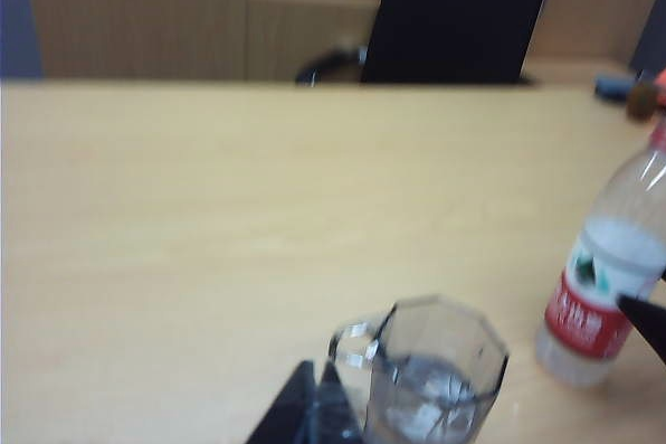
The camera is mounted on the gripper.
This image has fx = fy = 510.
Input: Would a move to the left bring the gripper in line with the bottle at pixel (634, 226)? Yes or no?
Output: no
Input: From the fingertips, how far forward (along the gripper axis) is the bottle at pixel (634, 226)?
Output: 0.236m
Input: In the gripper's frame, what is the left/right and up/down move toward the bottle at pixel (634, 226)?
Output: right 0.195m / down 0.125m
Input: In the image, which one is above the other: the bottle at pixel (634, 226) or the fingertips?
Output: the bottle at pixel (634, 226)
